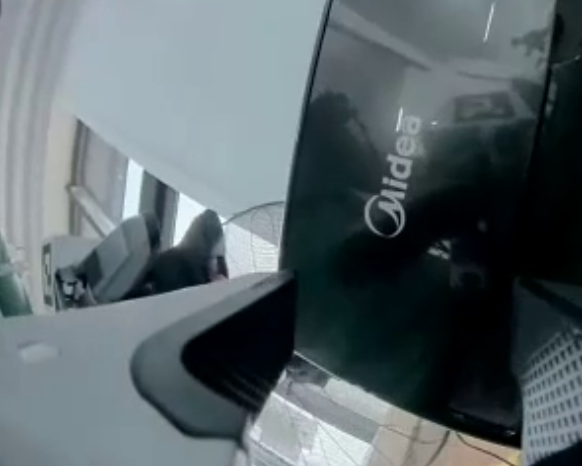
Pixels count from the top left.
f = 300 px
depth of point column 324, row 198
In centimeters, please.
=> 12.5 cm.
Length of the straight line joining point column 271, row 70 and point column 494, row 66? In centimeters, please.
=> 109.8 cm.
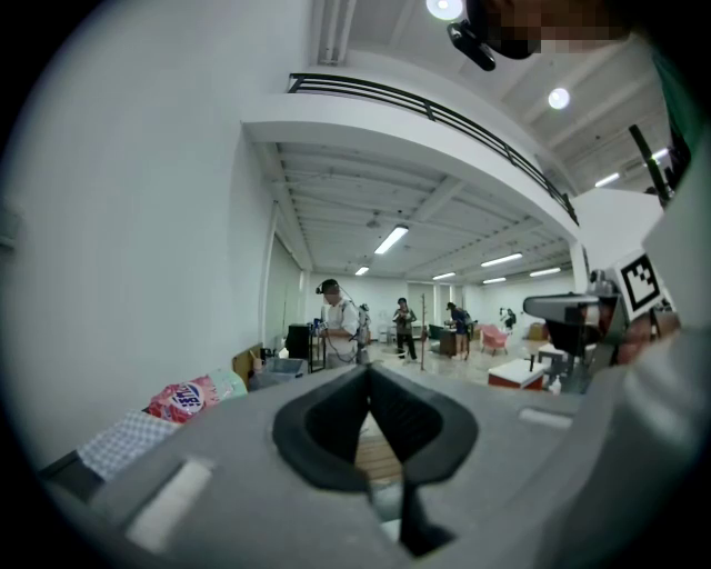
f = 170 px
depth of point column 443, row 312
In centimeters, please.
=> 504.9 cm.
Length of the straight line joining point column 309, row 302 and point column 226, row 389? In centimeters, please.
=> 443.3 cm.
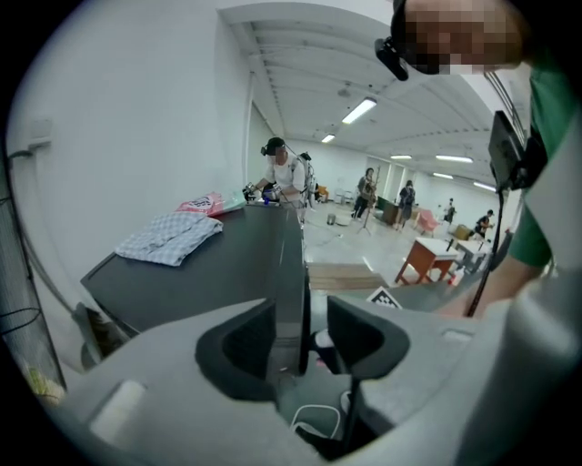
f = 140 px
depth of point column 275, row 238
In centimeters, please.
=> 35.5 cm.
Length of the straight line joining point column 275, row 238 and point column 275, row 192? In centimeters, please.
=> 129.1 cm.
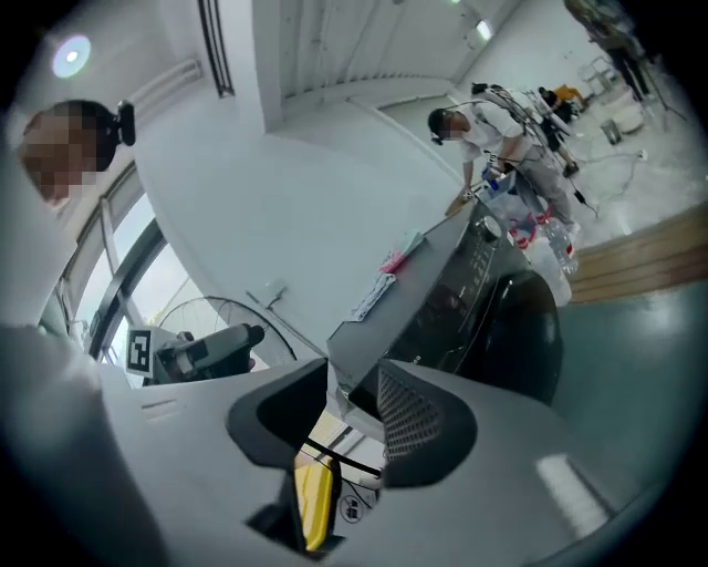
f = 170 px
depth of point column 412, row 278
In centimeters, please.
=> 39.7 cm.
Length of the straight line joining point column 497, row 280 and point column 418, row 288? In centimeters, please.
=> 19.1 cm.
